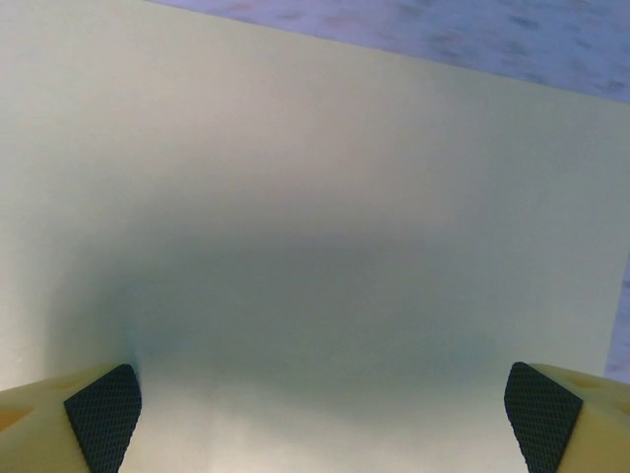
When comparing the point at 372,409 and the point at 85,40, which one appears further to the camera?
the point at 372,409

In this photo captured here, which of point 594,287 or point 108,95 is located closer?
point 108,95

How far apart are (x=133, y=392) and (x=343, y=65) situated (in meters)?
0.094

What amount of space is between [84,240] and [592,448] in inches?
4.31

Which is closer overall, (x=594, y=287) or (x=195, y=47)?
(x=195, y=47)

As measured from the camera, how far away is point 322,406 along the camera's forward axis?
0.337 feet

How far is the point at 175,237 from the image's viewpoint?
9.2 centimetres

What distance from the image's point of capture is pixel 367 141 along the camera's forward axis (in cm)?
9.6

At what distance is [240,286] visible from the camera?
3.76 inches

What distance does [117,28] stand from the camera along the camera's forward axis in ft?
0.277

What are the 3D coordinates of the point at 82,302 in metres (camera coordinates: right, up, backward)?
(-0.055, -0.014, -0.090)

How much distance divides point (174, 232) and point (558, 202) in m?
0.103

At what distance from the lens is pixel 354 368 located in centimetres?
10.3

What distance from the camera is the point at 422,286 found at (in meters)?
0.104

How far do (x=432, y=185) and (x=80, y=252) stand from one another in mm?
88

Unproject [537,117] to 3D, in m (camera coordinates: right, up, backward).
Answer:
(0.060, 0.033, -0.103)

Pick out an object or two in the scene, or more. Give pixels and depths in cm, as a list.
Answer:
- sheet [325, 197]: 9.6 cm

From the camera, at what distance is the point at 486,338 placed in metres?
0.109
